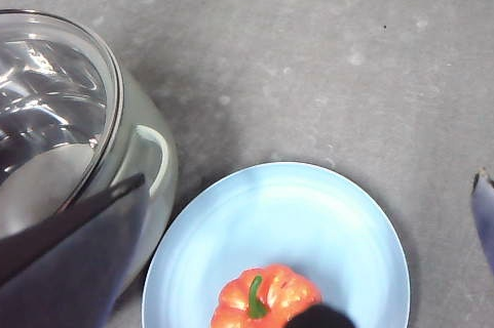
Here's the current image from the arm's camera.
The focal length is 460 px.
Which would be closer to the fingertips, the plate at pixel [283, 222] or the pumpkin at pixel [264, 303]?
Answer:
Between the plate at pixel [283, 222] and the pumpkin at pixel [264, 303], the end effector is closest to the pumpkin.
